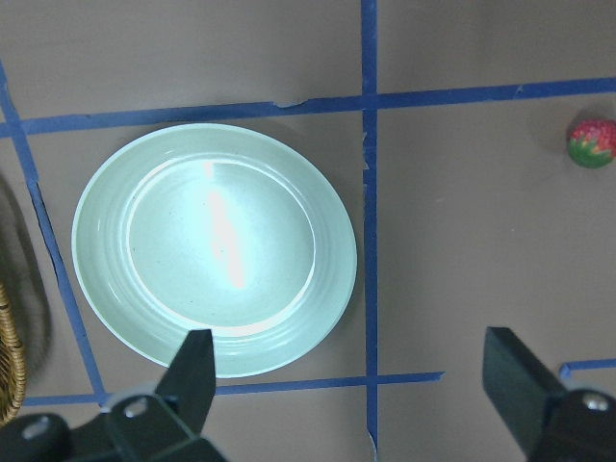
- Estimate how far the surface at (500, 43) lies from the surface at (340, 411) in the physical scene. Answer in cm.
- approx. 32 centimeters
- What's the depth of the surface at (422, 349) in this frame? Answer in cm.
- approx. 38 centimeters
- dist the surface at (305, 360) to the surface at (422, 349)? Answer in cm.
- approx. 10 centimeters
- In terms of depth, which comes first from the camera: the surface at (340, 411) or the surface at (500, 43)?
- the surface at (500, 43)
